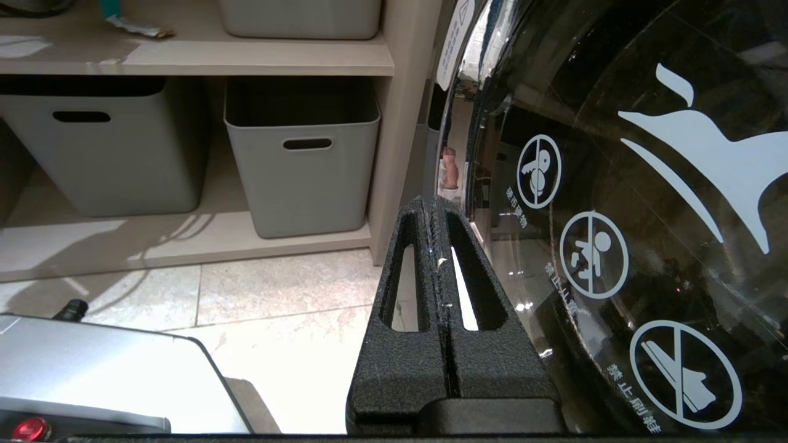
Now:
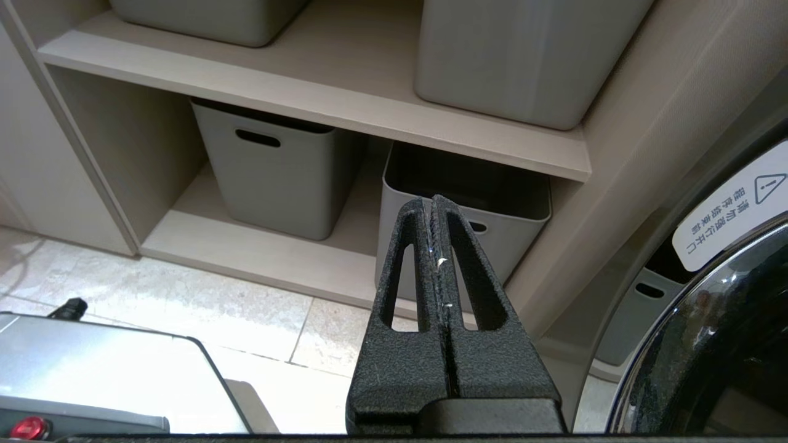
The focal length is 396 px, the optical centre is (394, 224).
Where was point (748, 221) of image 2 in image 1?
[461, 38]
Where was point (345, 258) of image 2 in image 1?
[221, 220]
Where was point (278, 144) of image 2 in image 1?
[107, 117]
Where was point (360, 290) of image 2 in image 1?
[244, 241]
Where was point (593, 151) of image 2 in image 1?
[391, 49]
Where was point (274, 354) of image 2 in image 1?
[178, 324]
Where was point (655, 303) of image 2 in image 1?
[440, 128]
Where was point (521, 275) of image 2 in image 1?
[378, 179]
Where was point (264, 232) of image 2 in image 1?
[127, 221]
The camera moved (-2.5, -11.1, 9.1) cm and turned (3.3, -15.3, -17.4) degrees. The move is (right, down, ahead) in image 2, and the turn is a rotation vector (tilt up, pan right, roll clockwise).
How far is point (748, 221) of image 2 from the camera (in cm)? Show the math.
Same point in image 1: (461, 38)
Lens distortion: too large to triangulate
Depth by eye ~ 25.1 cm
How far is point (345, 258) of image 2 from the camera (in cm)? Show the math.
Same point in image 1: (221, 220)
Lens distortion: small
Corrected for the turn = (221, 220) rotated by (-3.3, 15.3, 17.4) degrees = (340, 210)
Parallax in y = 210 - 258 = -48 px
Pixels from centre = 210 - 224 = -14 px
Depth = (focal length * move down - pixels from centre * move ahead) / parallax = (396 * (-11.1) - (-14) * 9.1) / (-48) = (-4395.6 - (-127.4)) / (-48) = -4268.2 / (-48) = 88.9 cm
